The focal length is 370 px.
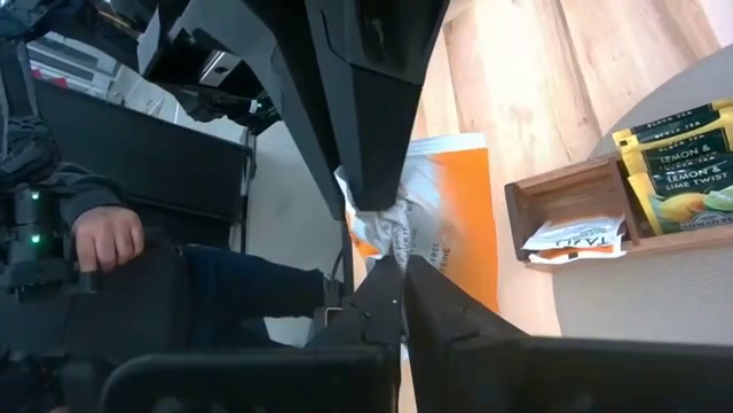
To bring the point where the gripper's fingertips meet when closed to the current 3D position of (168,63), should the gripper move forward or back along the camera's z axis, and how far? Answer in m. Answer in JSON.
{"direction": "forward", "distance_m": 0.049}

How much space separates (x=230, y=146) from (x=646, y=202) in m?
2.517

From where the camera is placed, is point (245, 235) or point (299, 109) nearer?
point (299, 109)

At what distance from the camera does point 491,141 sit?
419 millimetres

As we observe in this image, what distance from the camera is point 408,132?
101 millimetres

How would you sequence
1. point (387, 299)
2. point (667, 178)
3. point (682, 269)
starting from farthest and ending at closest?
point (682, 269) > point (667, 178) > point (387, 299)

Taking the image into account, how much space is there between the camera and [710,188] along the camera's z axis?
24.0 centimetres

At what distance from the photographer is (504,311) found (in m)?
0.370

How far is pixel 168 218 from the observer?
7.028 ft

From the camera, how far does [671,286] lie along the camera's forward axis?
284mm

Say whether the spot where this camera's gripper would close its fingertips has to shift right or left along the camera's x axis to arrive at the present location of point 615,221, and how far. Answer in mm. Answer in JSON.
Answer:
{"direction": "right", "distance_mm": 179}

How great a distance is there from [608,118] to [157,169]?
2.242 metres

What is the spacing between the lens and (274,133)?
8.042 feet

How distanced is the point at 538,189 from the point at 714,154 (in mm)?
118

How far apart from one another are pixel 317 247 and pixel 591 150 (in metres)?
1.631

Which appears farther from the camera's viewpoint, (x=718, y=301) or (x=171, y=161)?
(x=171, y=161)

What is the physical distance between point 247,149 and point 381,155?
2.656 m

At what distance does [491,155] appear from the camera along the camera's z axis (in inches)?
16.36

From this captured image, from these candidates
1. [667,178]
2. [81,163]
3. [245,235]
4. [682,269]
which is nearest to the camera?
[667,178]

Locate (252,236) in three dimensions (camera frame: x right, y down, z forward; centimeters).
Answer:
(-70.5, 17.7, 236.5)

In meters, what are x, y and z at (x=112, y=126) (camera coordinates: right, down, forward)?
(-1.332, -0.437, 1.958)

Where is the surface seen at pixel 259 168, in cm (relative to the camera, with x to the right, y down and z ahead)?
(-69.8, -27.5, 249.5)

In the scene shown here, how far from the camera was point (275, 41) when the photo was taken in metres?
0.102

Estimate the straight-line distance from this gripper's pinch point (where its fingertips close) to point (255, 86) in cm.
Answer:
13.0

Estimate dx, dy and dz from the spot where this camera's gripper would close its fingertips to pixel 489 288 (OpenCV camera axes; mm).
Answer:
(29, 7, 8)

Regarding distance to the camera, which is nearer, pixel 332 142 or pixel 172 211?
pixel 332 142

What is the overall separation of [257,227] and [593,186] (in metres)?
2.230
